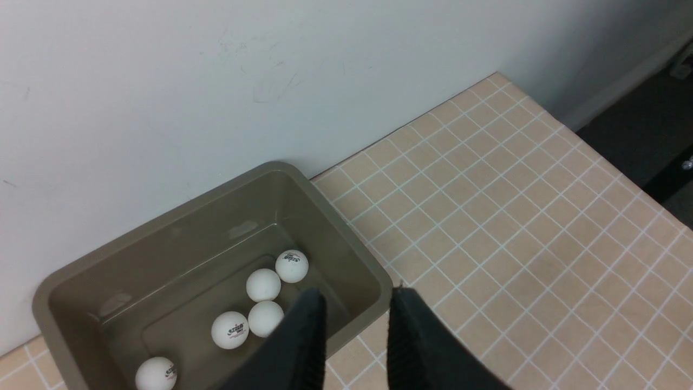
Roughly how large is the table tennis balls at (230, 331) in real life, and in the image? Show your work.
Actual size ≈ 3.8 cm
Edges: (219, 316), (240, 344)
Size in the image = √((240 − 219)² + (344 − 316)²) = 35 px
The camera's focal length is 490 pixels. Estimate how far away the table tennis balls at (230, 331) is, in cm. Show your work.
Depth = focal length × actual size / size in the image = 490 × 3.8 / 35 = 53.2 cm
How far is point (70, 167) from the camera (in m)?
0.403
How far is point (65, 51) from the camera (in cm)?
33.0
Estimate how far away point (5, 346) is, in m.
0.516
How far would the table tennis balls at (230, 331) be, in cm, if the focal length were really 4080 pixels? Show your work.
Depth = focal length × actual size / size in the image = 4080 × 3.8 / 35 = 443.0 cm
